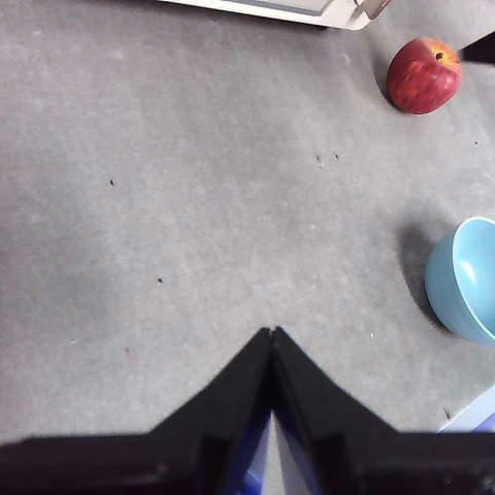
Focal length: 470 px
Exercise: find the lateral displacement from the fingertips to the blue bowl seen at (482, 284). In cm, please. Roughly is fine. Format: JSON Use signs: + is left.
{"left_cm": -21}
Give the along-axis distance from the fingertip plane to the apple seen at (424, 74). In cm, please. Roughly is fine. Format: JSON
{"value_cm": 41}
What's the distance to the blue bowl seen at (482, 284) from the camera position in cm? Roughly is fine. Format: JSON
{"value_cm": 48}
